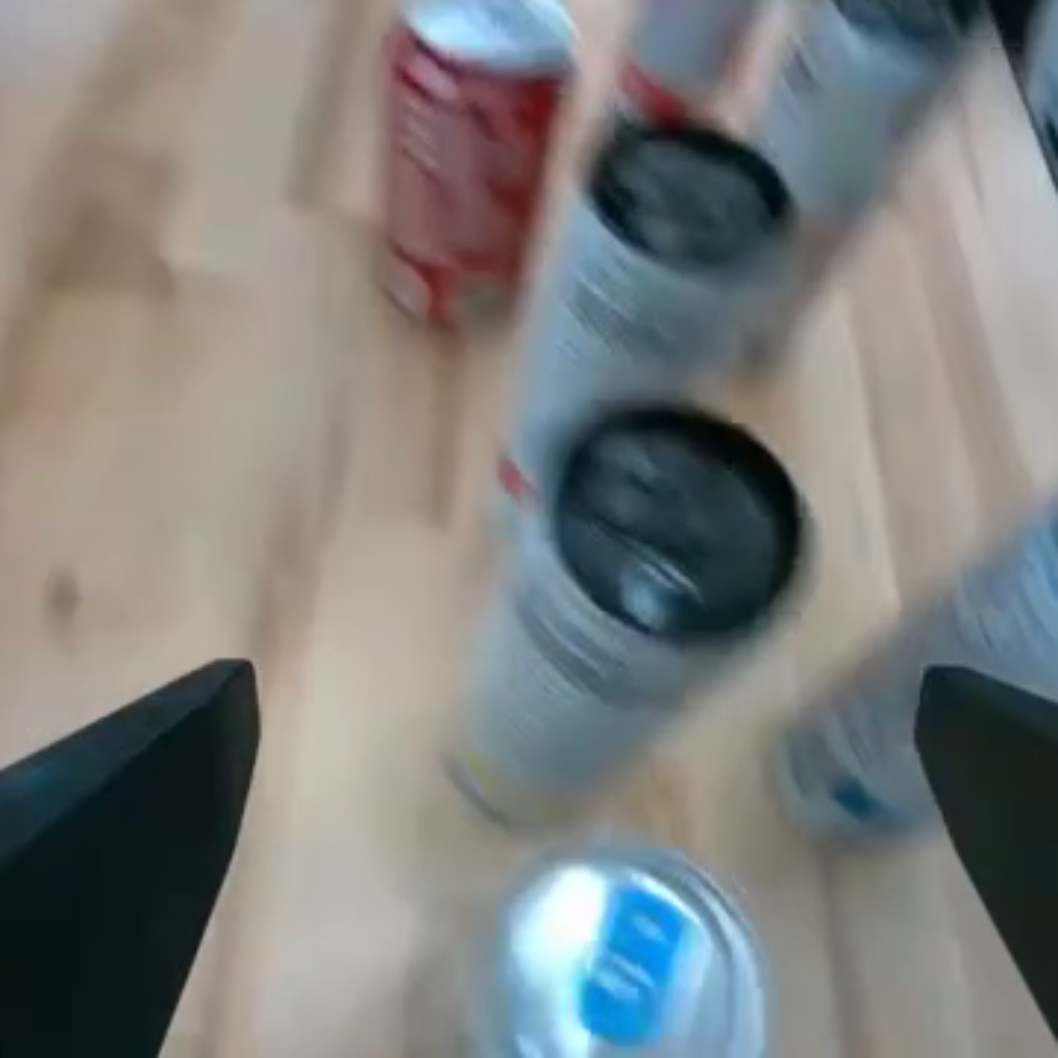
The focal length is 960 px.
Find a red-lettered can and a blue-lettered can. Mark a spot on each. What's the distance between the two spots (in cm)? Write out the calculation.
Red-lettered can: at (480, 54), depth ≈ 29.9 cm
Blue-lettered can: at (618, 965), depth ≈ 16.3 cm
Gap in the image plane ≈ 22.8 cm
Depth gap = 29.9 − 16.3 = 13.6 cm
Distance = √(gap in the image plane² + depth gap²) = √(22.8² + 13.6²) = 26.5 cm
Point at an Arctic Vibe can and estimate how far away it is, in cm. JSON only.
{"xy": [662, 548], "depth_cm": 18.1}
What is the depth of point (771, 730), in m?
0.335
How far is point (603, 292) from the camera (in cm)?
23.5
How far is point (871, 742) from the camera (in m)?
0.266
